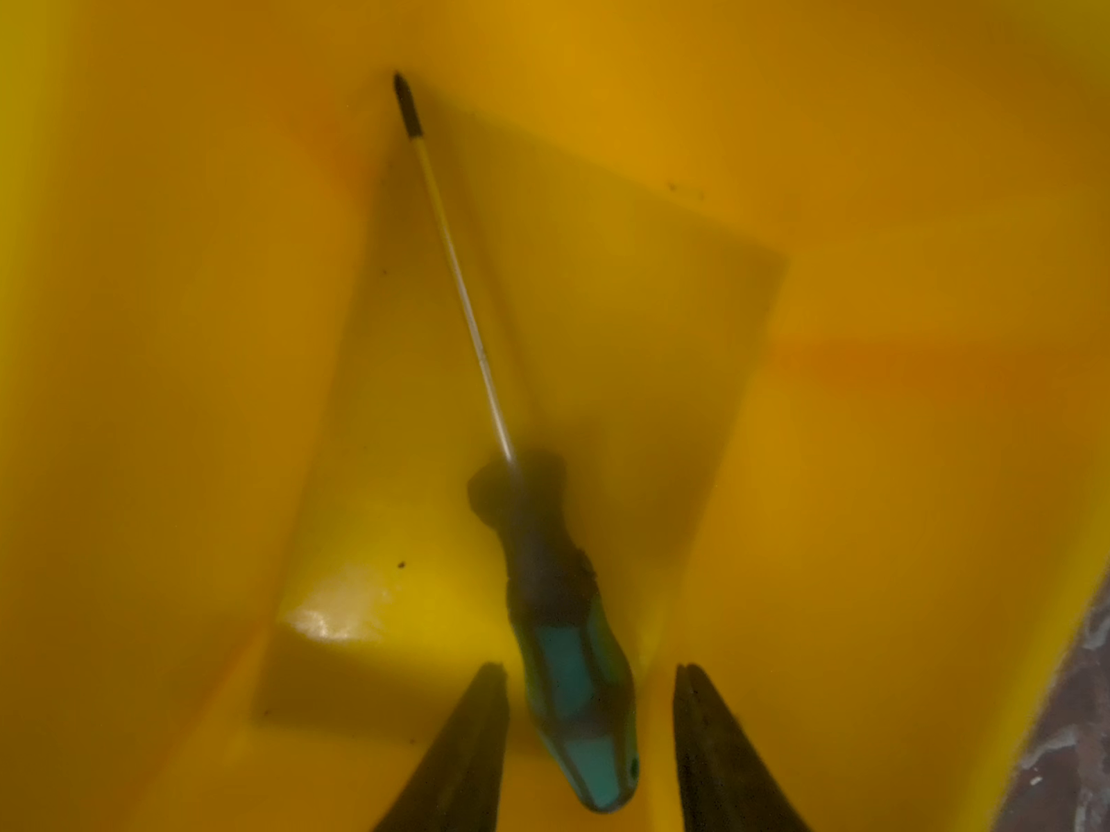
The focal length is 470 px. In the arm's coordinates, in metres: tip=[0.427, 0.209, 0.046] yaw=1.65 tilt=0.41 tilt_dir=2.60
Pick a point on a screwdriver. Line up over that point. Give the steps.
Screwdriver: at (576, 668)
Where the gripper would land: (580, 651)
Error right in the picture ≈ -0.001 m
Error up in the picture ≈ -0.003 m
Picture right, in the arm's axes = (cos(yaw), sin(yaw)) = (cos(1.65), sin(1.65)) = (-0.079, 0.997)
Picture up, in the arm's axes = (-sin(yaw), cos(yaw)) = (-0.997, -0.079)
Move = error right * picture right + error up * picture up = -0.001 * (-0.079, 0.997) + (-0.003) * (-0.997, -0.079) = (0.003, -0.001) m
Goal = tip + move = (0.427, 0.209) + (0.003, -0.001) = (0.430, 0.208) m
Distance to move = sqrt(0.003^2 + (-0.001)^2) = 0.003 m
Lined up before the move (within 0.02 m)? 0.003 < 0.02, so yes
